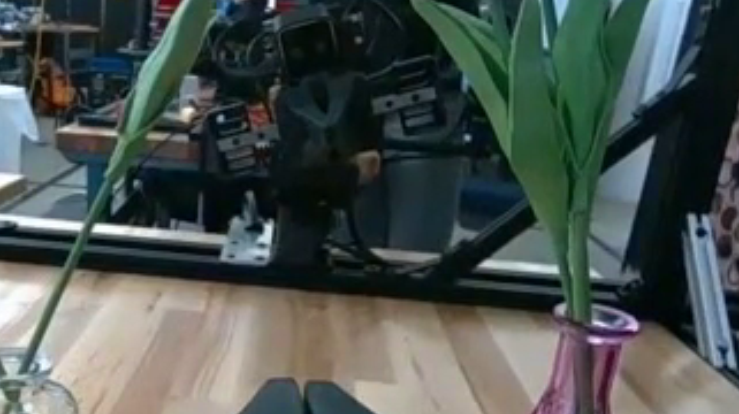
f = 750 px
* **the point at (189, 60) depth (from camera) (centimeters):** 32.7
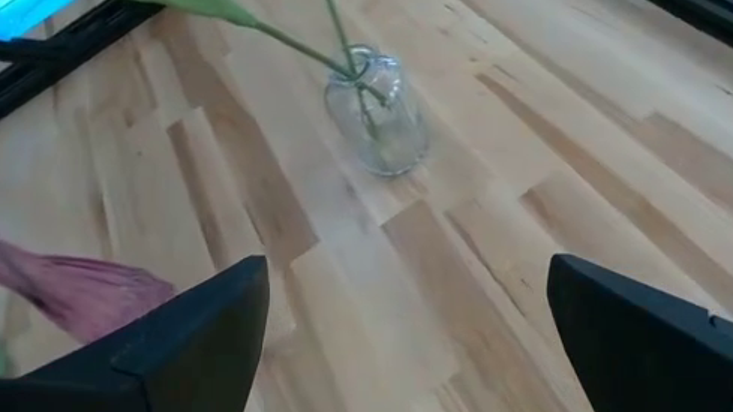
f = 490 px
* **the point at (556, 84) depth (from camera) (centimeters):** 37.3
